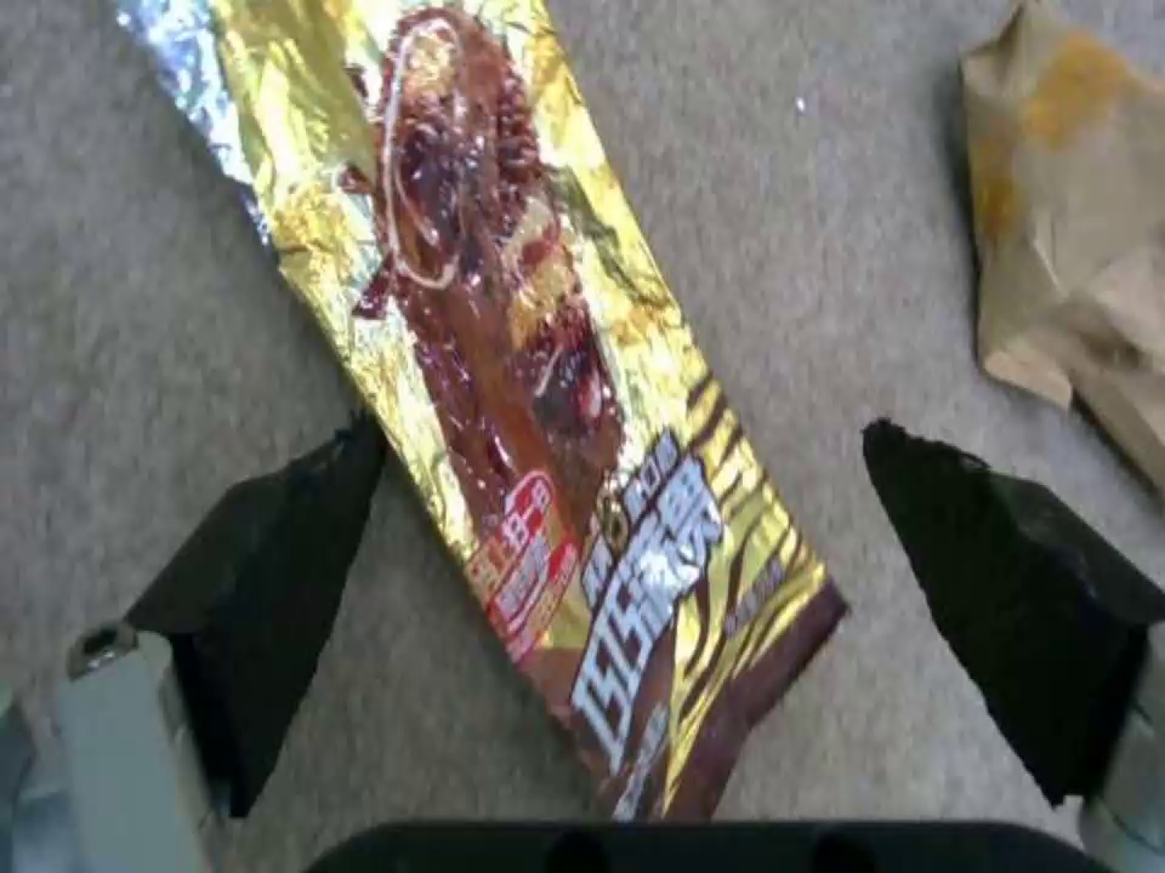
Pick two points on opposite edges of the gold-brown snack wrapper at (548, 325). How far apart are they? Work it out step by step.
Real span ≈ 6.6 cm
Opposite edges: (384, 426), (653, 262)
Span in the image = sqrt((653 - 384)^2 + (426 - 262)^2) = 315 px
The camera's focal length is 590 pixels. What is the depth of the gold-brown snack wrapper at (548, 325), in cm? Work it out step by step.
Distance = focal length * real span / span in the image = 590 * 6.6 / 315 = 12.4 cm
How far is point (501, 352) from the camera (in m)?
0.12
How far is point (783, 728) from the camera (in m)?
0.15
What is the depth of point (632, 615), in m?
0.13
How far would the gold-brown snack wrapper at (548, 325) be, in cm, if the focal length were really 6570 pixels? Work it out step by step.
Distance = focal length * real span / span in the image = 6570 * 6.6 / 315 = 137.7 cm
